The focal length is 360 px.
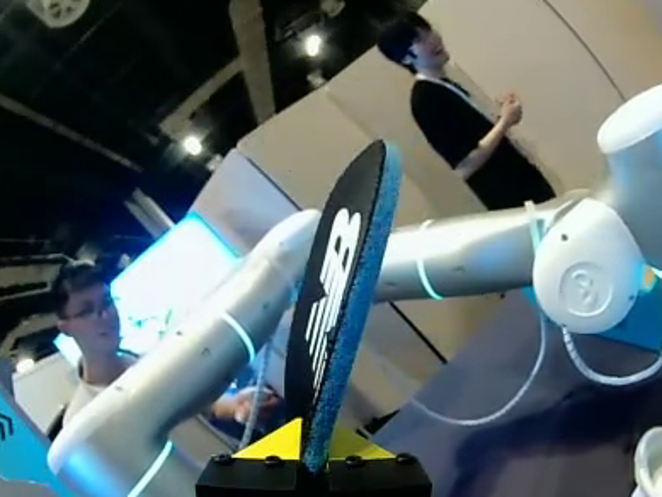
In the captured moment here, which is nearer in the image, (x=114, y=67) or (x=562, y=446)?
(x=562, y=446)

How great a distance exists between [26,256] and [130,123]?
8.643 feet

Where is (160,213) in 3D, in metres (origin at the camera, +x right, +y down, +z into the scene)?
(-2.578, -0.584, 5.030)

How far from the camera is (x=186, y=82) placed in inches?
161.64

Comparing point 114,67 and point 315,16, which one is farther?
point 315,16

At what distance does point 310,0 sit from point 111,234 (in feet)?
15.40

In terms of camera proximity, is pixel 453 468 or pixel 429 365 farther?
pixel 429 365

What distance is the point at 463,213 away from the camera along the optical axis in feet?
6.78

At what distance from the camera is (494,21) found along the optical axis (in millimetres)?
1730

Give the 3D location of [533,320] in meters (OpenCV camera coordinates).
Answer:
(0.497, 0.163, 0.764)

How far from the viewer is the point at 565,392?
0.51 meters

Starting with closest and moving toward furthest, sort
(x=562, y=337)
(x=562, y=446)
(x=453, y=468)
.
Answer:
(x=562, y=446) → (x=453, y=468) → (x=562, y=337)

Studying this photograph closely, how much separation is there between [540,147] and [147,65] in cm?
411.1

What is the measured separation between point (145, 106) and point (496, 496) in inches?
194.76

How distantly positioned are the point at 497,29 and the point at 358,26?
11.246ft

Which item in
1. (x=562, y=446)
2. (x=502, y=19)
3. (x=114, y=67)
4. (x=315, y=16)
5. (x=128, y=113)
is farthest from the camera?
(x=315, y=16)

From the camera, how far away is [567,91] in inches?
67.63

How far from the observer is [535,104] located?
1920 millimetres

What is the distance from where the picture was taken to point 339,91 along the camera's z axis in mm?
2057

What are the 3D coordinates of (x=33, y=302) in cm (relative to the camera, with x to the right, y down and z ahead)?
(-494.9, 73.1, 440.3)

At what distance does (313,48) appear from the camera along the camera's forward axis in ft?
16.07

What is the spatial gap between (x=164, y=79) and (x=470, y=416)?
4.69 m

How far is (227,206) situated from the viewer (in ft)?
6.33
